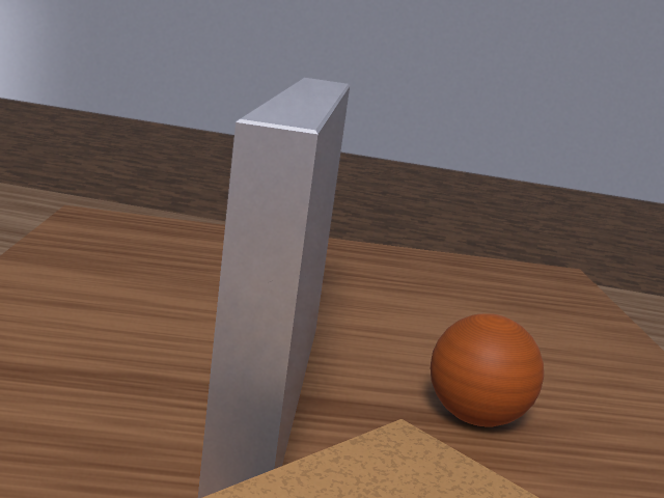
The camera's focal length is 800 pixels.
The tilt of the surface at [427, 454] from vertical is 90 deg.
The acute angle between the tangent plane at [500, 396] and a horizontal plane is 89 deg.
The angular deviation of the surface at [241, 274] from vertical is 0 deg.
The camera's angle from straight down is 74 deg.
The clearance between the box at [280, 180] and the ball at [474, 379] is 4.8cm.
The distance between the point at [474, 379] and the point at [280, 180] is 12.6cm.
